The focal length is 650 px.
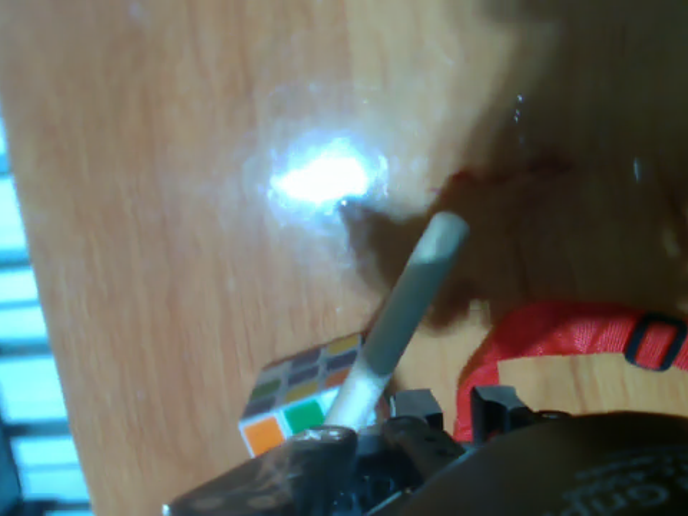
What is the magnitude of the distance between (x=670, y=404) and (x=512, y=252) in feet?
0.345

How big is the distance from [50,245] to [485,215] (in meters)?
0.208

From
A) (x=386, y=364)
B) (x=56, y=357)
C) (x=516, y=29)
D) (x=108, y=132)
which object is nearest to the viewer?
(x=386, y=364)

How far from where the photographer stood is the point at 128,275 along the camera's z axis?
1.036ft

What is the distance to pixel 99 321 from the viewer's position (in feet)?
1.058

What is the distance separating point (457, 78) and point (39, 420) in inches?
10.70

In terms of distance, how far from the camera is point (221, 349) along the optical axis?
1.052 feet

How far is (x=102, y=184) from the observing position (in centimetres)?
30.7

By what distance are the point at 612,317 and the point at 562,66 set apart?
4.45 inches

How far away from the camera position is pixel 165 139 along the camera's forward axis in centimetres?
30.0

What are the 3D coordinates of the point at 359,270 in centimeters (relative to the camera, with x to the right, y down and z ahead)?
(0.7, 0.6, 30.6)

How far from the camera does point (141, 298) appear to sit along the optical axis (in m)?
0.318

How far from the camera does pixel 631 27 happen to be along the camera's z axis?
273 millimetres

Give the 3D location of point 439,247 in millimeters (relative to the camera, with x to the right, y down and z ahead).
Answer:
(34, -4, 230)

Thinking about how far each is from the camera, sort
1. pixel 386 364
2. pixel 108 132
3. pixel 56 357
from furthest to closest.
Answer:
pixel 56 357 → pixel 108 132 → pixel 386 364

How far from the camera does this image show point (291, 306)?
313mm

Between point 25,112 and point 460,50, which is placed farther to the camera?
point 25,112

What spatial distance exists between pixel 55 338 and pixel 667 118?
30.4 centimetres

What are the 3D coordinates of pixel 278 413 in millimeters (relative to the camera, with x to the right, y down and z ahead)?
(-26, 63, 263)

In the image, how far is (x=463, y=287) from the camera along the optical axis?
303mm

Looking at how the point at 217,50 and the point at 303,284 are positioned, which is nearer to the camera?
the point at 217,50

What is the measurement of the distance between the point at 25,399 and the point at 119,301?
0.079 metres

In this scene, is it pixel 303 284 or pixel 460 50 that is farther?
pixel 303 284
